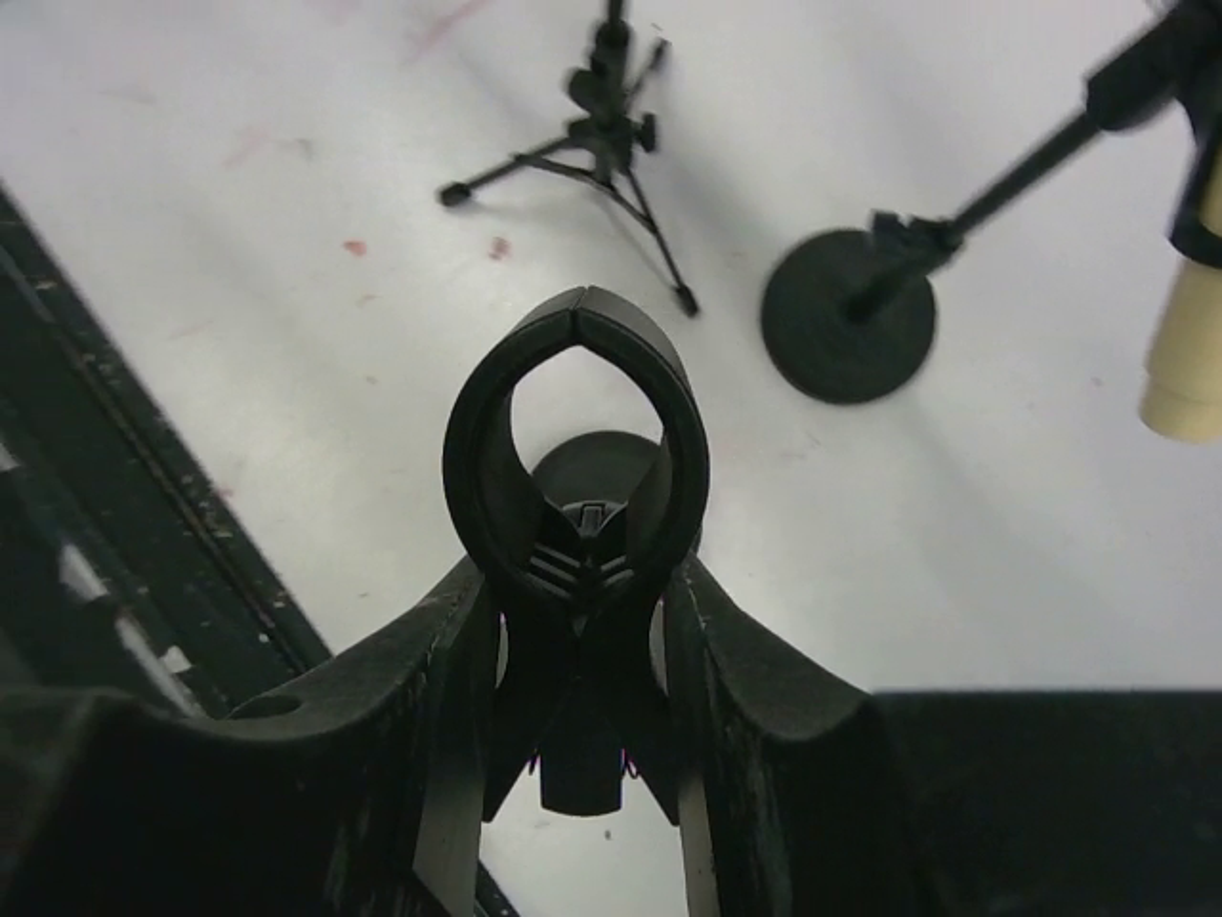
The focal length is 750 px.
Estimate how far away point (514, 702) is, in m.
0.13
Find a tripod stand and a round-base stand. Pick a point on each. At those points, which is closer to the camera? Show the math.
Tripod stand: at (604, 94), depth ≈ 33.8 cm
Round-base stand: at (833, 358), depth ≈ 47.8 cm
Compare the depths: 33.8 < 47.8
Answer: tripod stand
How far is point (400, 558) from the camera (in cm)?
47.1
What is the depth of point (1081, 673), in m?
0.49
